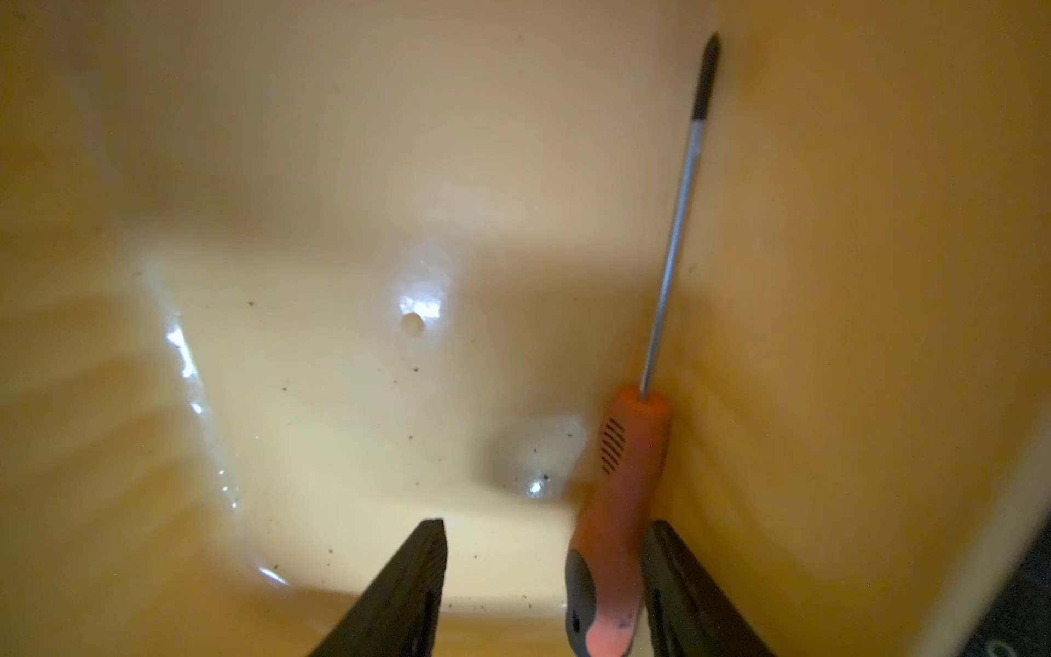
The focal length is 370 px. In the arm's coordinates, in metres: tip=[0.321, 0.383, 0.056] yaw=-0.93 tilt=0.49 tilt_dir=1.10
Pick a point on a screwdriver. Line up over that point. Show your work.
Screwdriver: pixel (604, 569)
Going straight down, the gripper lands at: (555, 486)
Gap right in the image ≈ 0.018 m
Gap up in the image ≈ -0.013 m
Image right, in the arm's axes = (cos(yaw), sin(yaw)) = (cos(-0.93), sin(-0.93)) = (0.598, -0.802)
Image up, in the arm's axes = (-sin(yaw), cos(yaw)) = (0.802, 0.598)
Move = gap right × image right + gap up × image up = 0.018 × (0.598, -0.802) + (-0.013) × (0.802, 0.598) = (0.000, -0.022) m
New position = tip + move = (0.321, 0.383) + (0.000, -0.022) = (0.321, 0.361) m
Distance to move = √(0.000² + (-0.022)²) = 0.022 m
Lined up to begin with (within 0.02 m)? 0.022 ≥ 0.02, so no
